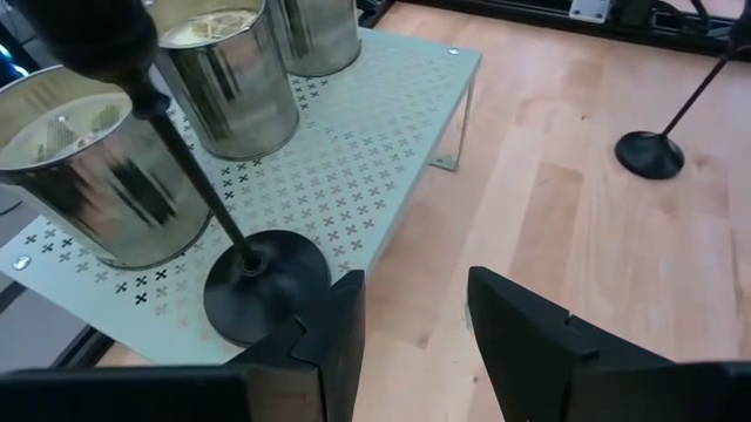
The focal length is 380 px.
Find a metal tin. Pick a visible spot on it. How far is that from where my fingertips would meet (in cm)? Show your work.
Where the fingertips would meet: pixel (413, 281), depth ≈ 11.0 cm
Metal tin: pixel (225, 75), depth ≈ 21.6 cm
Forward = object depth − fingertip depth = 21.6 − 11.0 = 10.6 cm
Right of the fingertips ≈ -9.7 cm
Down from the fingertips ≈ -9.9 cm
Total distance = √(forward² + right² + down²) = √(10.6² + (-9.7)² + (-9.9)²) = 17.4 cm
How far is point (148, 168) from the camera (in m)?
0.186
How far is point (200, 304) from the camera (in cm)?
20.9
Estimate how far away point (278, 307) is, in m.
0.188
